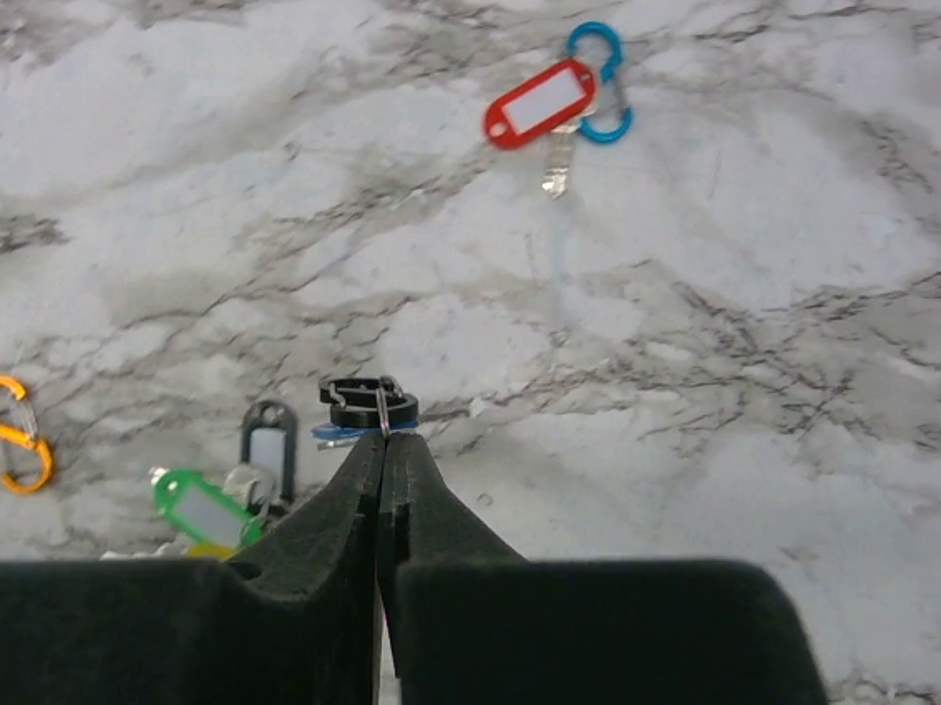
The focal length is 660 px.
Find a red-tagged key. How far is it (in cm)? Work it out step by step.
Location: (555, 95)
Endpoints: (488, 135), (592, 73)
Size in the image = sqrt((592 - 488)^2 + (135 - 73)^2) = 121 px
Real size: about 4.8 cm
Depth = focal length * real size / size in the image = 660 * 4.8 / 121 = 26.2 cm
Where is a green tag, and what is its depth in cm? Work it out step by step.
Location: (193, 503)
Endpoints: (187, 534), (221, 491)
Size in the image = sqrt((221 - 187)^2 + (534 - 491)^2) = 55 px
Real size: about 2.2 cm
Depth = focal length * real size / size in the image = 660 * 2.2 / 55 = 26.4 cm
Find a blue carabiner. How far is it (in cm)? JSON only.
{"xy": [594, 29], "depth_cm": 27.0}
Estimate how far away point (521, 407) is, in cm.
26.2
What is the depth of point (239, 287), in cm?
27.2
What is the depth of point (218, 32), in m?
0.283
